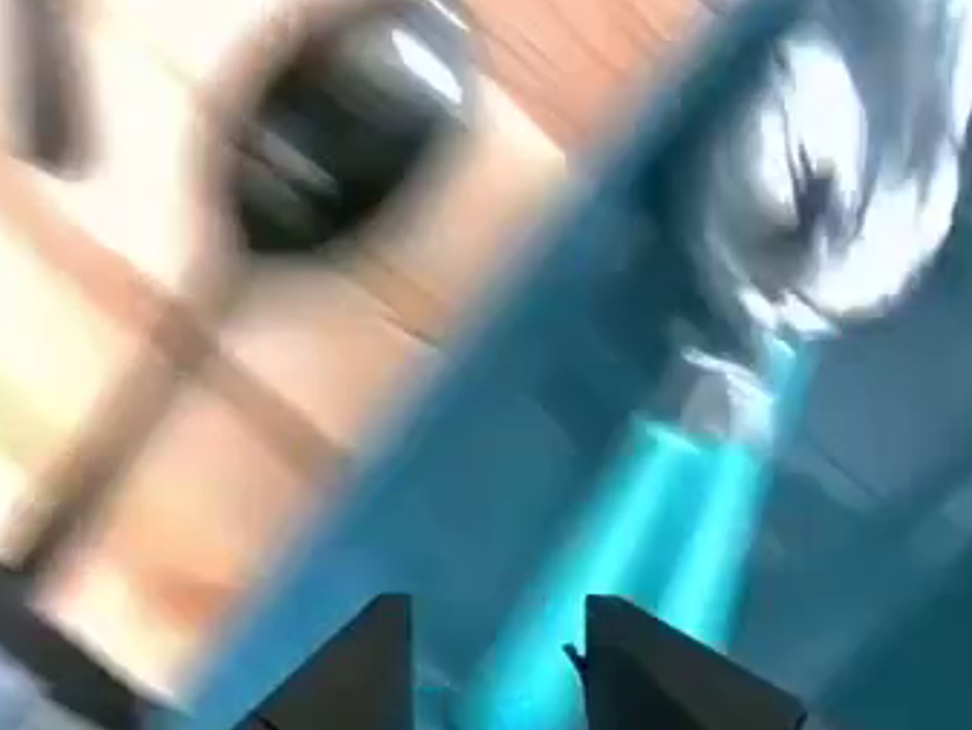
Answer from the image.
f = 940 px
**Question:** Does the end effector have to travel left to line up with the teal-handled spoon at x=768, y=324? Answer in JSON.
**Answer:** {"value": false}

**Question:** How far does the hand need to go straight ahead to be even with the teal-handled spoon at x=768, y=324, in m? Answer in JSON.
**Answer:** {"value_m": 0.089}

